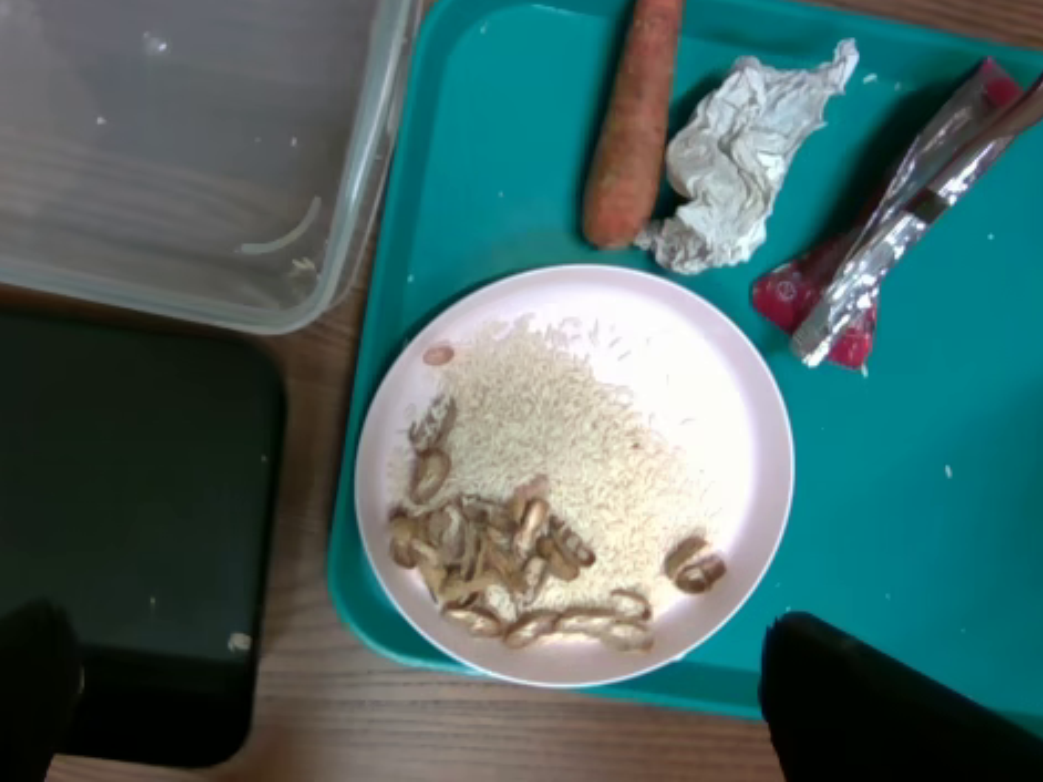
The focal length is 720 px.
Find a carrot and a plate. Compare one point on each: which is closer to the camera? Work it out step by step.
Carrot: at (625, 173), depth ~ 27.4 cm
Plate: at (665, 348), depth ~ 30.7 cm
Compare the depths: 27.4 < 30.7
Closer: carrot
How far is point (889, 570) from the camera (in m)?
0.336
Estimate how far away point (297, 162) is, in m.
0.294
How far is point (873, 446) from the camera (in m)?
0.325
